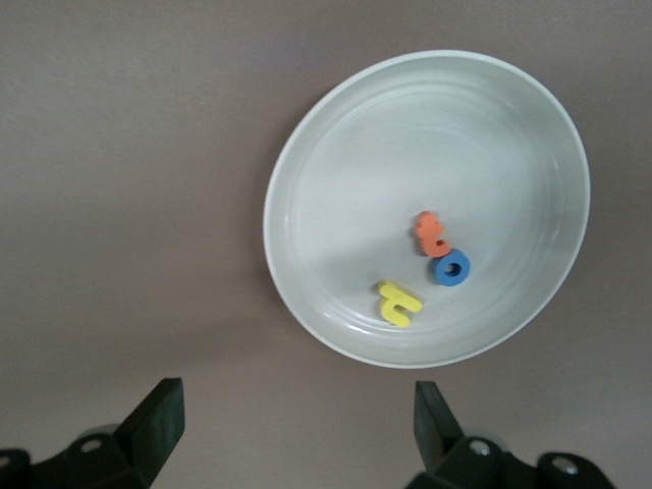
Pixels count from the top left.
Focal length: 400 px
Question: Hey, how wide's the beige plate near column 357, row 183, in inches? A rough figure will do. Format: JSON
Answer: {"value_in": 8}

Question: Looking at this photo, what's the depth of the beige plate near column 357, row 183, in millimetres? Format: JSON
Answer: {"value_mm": 246}

